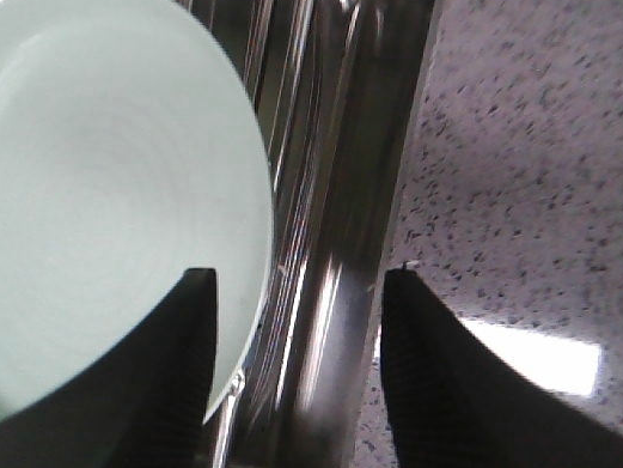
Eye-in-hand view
The approach depth from the fingertips to the plate is about 0.12 m.
Compared with the fingertips, the plate sits off to the side by 0.08 m left.
